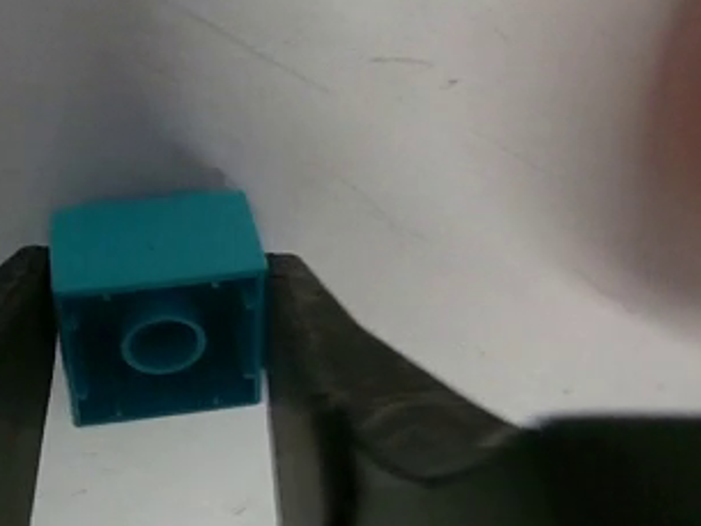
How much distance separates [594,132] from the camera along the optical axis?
168mm

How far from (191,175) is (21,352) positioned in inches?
1.84

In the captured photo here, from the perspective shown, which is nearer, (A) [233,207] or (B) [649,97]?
(A) [233,207]

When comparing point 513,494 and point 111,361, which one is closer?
point 513,494

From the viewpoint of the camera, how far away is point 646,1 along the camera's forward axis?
5.99 inches

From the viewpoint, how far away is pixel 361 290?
177 mm

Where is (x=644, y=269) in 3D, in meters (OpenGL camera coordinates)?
(0.059, -0.001, -0.198)

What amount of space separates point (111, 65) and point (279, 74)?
0.087 ft

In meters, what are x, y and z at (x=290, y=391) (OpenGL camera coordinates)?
(-0.007, -0.014, -0.100)

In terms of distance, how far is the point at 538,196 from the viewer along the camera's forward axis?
0.573ft

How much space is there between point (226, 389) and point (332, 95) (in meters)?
0.050

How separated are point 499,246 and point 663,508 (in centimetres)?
14.7

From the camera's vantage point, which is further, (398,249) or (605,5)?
(398,249)

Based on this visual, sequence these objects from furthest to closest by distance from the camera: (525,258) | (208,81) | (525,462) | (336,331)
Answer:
1. (525,258)
2. (208,81)
3. (336,331)
4. (525,462)

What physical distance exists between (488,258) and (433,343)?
2.3cm

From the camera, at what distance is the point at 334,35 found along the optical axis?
138 mm

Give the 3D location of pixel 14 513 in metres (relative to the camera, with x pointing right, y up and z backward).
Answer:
(-0.042, -0.031, -0.111)

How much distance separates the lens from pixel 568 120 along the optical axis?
16.4 cm

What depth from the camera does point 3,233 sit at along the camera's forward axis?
0.143 m

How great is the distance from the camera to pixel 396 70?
0.479ft

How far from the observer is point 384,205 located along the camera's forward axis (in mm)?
165

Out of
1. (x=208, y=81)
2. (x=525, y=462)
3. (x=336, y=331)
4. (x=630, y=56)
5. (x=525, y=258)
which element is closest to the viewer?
(x=525, y=462)

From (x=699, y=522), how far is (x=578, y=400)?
19.3 cm
